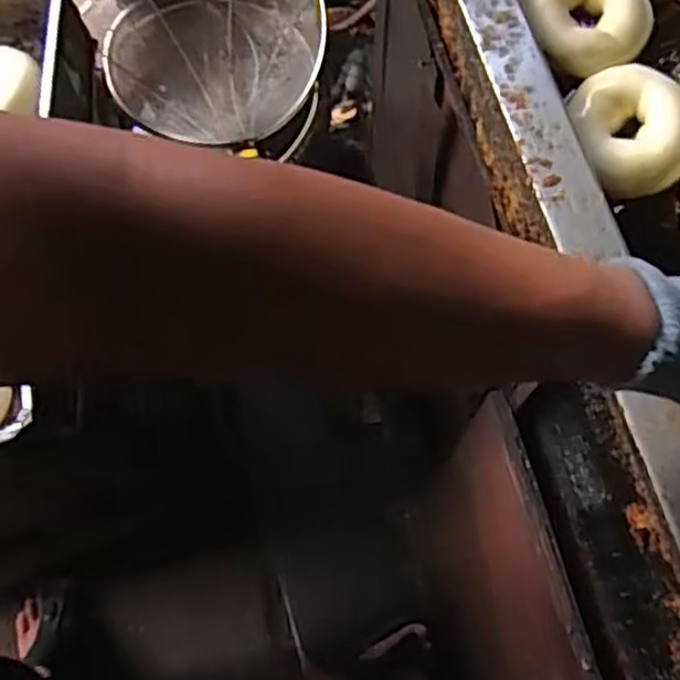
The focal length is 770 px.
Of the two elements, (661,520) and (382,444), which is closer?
(661,520)

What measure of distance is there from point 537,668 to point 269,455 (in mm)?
499

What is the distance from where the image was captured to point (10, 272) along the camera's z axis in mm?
238

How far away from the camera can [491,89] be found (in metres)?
0.52

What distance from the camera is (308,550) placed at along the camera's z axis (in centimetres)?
121.6

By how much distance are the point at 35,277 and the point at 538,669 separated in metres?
1.00

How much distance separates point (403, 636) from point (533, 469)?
54.5 centimetres

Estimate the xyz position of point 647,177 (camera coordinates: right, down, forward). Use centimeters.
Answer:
(21.5, -11.3, 51.6)

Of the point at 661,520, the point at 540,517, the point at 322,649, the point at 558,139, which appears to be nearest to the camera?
the point at 661,520

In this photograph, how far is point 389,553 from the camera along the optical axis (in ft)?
3.82

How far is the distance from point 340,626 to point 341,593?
0.151ft

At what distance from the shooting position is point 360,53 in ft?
4.40

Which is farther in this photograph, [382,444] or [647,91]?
[382,444]

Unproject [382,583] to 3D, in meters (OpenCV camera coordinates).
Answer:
(0.067, 0.356, 1.151)

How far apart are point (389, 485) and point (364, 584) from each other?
14.7 centimetres

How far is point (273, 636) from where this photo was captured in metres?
1.18

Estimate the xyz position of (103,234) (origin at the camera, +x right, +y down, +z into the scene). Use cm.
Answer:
(-7.0, -3.2, 24.1)

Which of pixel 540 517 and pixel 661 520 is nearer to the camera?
pixel 661 520

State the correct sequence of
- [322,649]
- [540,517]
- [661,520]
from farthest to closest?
1. [322,649]
2. [540,517]
3. [661,520]

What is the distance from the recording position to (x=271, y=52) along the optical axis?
1.05 m

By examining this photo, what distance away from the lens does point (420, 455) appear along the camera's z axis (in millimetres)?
1183

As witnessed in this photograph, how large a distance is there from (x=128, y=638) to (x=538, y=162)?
102.2cm

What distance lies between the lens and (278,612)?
47.10 inches
